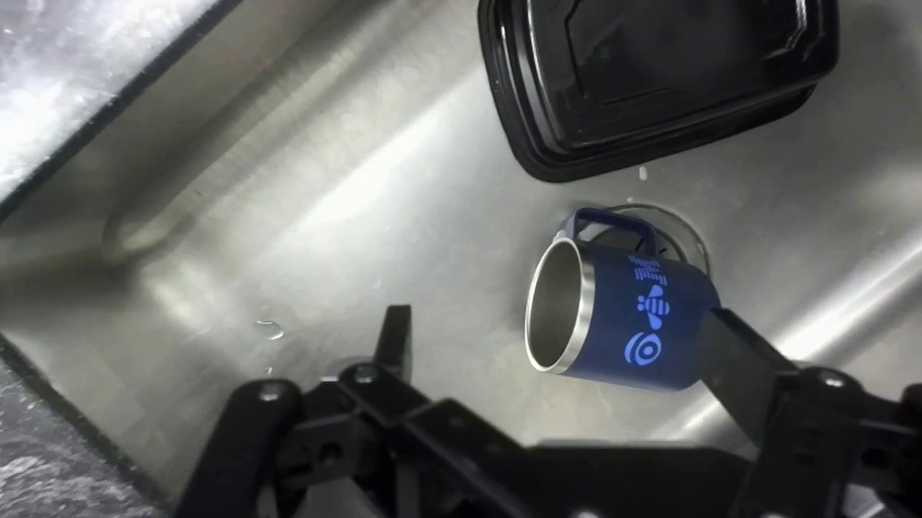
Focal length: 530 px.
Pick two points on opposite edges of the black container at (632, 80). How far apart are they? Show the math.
Real size ≈ 22.4 cm
Opposite edges: (493, 91), (812, 91)
Size in the image = 812 - 493 = 319 px
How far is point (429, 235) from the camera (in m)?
0.373
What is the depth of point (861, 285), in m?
0.391
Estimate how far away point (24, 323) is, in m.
0.253
